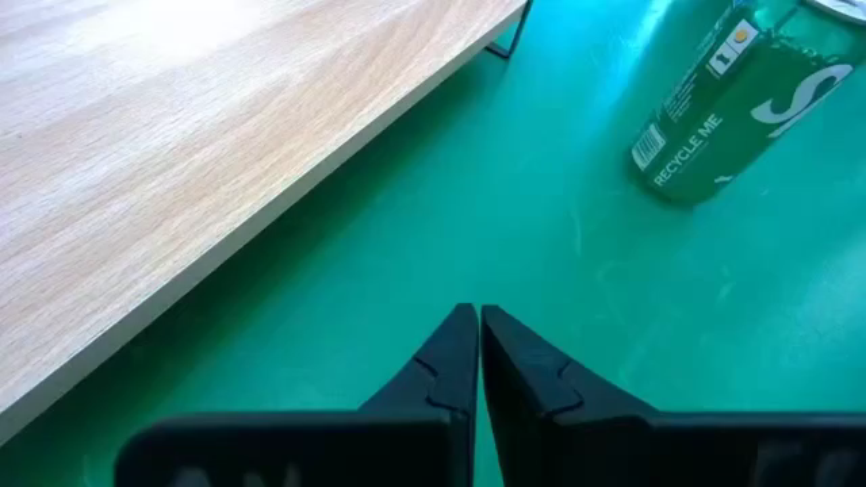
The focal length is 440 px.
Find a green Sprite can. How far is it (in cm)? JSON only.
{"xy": [782, 48], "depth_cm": 19.8}
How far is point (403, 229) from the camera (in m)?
0.227
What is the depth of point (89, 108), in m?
0.167
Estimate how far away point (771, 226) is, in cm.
29.3
